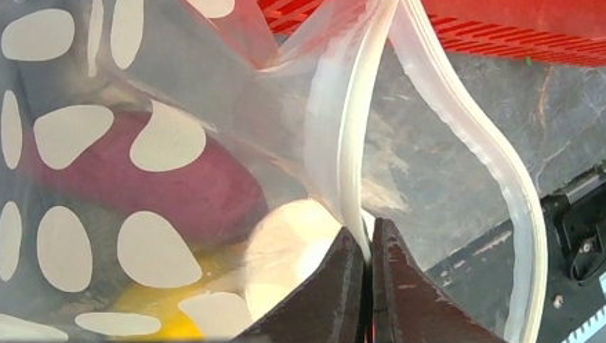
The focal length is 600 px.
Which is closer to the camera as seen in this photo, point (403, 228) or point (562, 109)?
point (403, 228)

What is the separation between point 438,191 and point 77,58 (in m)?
0.293

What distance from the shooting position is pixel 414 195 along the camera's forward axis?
43.2 cm

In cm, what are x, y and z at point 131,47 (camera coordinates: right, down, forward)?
(-5.6, -4.1, 20.7)

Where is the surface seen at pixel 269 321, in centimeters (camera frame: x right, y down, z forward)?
(-0.4, 2.2, 8.8)

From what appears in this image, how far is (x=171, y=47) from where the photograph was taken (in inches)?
8.05

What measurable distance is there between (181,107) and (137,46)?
2.5 cm

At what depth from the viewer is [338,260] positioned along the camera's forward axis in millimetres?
115

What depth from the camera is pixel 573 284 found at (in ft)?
1.635

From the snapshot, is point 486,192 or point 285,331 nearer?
point 285,331

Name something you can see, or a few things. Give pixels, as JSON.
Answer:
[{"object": "magenta aubergine", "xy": [162, 181]}, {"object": "white zipper", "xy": [351, 101]}]

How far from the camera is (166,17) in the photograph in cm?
20.2

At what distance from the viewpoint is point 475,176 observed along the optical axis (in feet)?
1.506

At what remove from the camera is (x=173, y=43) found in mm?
204

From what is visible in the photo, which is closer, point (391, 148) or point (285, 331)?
point (285, 331)

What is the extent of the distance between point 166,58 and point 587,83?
0.452 metres

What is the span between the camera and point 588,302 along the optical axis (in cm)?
50.9

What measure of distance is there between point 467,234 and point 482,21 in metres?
0.189
